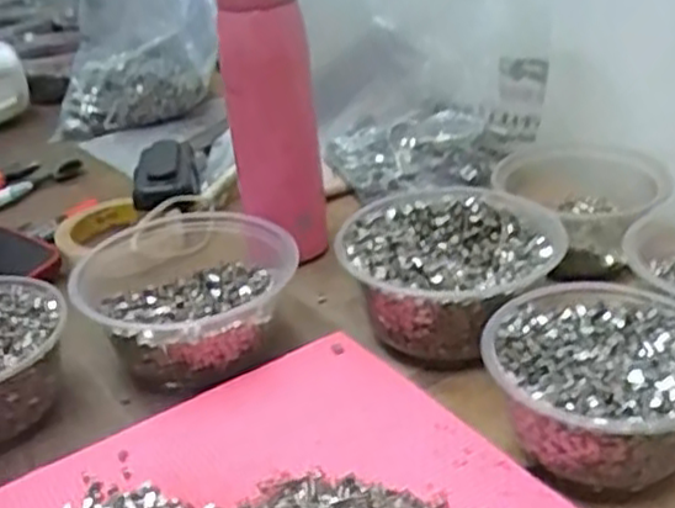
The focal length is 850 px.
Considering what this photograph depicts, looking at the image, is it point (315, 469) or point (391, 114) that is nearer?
point (315, 469)

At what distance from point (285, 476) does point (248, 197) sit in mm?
288

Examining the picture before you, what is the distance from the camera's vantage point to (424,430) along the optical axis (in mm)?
441

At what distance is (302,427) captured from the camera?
1.471 feet

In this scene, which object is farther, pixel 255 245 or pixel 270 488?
pixel 255 245

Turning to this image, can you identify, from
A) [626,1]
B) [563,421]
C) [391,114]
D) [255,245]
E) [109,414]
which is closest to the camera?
[563,421]

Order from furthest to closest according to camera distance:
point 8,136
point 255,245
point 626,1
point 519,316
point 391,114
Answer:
point 8,136 → point 391,114 → point 626,1 → point 255,245 → point 519,316

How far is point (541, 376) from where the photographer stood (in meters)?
0.41

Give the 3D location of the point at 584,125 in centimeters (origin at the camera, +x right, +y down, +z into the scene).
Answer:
(19.9, -10.4, 69.0)

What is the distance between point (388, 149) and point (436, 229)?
0.14m

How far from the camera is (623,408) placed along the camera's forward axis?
382 millimetres

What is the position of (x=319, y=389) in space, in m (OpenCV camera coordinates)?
(-0.010, 0.076, 0.478)

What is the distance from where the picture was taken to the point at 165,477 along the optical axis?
42.3cm

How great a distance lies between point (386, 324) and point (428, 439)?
0.09 m

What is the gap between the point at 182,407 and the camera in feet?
1.56

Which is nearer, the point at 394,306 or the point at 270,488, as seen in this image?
the point at 270,488

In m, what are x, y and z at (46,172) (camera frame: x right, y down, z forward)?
(-0.279, -0.078, 0.799)

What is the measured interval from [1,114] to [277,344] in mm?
542

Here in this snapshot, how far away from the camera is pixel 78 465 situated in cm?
43.5

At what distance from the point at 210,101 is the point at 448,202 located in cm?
43.7

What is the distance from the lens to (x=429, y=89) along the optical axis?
0.69m

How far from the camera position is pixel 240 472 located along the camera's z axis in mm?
421

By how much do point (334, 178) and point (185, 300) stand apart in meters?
0.20
